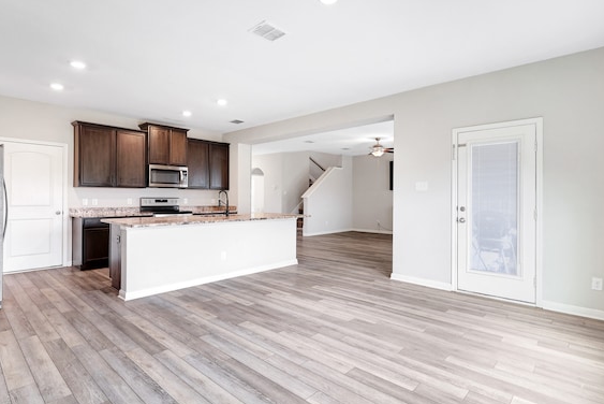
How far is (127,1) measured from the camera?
99.6 inches

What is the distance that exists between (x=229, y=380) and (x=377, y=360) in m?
1.06

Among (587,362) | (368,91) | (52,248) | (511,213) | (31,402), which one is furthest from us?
(52,248)

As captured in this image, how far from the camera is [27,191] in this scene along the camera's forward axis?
17.2ft

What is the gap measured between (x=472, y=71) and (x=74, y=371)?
471 centimetres

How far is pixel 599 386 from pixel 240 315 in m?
2.81

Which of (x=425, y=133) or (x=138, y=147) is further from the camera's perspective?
(x=138, y=147)

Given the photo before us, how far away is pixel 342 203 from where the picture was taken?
1128 centimetres

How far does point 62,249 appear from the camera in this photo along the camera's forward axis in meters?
5.63

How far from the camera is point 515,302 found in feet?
12.5

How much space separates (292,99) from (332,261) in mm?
2949

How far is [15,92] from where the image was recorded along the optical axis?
4.85 m

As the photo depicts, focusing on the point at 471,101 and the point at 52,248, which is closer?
the point at 471,101

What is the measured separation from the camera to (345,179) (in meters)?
11.5

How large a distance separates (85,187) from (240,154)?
9.91ft

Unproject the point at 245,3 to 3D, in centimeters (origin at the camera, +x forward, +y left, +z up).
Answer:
(255, 43, 151)

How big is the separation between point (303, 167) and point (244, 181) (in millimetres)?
3922

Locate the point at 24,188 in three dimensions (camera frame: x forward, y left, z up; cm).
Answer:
(523, 426, 21)

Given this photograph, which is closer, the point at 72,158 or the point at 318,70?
the point at 318,70

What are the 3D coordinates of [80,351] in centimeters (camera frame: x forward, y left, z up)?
(263, 169, -114)

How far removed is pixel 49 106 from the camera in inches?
214

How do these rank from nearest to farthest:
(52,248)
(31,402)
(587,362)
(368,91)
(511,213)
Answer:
(31,402), (587,362), (511,213), (368,91), (52,248)

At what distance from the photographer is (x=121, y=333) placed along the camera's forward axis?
297 centimetres
